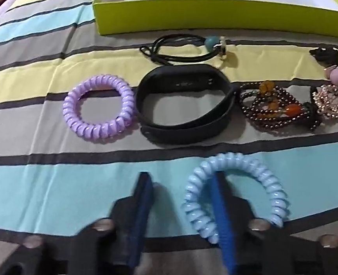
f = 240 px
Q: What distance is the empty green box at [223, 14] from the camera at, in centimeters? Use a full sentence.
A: The empty green box at [223, 14] appears at a camera distance of 18.7 centimeters.
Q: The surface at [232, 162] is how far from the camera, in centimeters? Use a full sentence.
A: Relative to the camera, the surface at [232, 162] sits at a depth of 12.8 centimeters.
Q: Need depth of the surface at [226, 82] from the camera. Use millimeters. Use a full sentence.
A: The surface at [226, 82] lies at roughly 146 millimeters from the camera.
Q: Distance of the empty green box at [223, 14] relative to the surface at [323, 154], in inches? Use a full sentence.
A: The real-world distance between the surface at [323, 154] and the empty green box at [223, 14] is approximately 5.6 inches.
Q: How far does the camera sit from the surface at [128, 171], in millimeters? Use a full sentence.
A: Looking through the camera, the surface at [128, 171] is about 134 millimeters away.
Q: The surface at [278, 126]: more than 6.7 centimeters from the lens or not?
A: Yes
